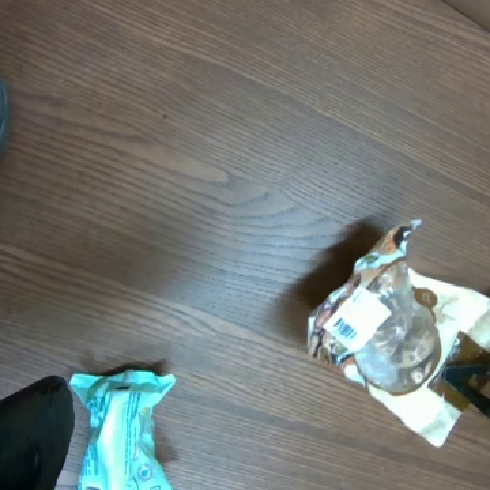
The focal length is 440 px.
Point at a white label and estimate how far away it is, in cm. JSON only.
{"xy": [361, 313], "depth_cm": 35.1}
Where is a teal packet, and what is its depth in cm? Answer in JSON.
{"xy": [120, 396], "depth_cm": 34.0}
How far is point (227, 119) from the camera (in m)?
0.40
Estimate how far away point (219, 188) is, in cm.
39.5
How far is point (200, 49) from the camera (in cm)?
38.6
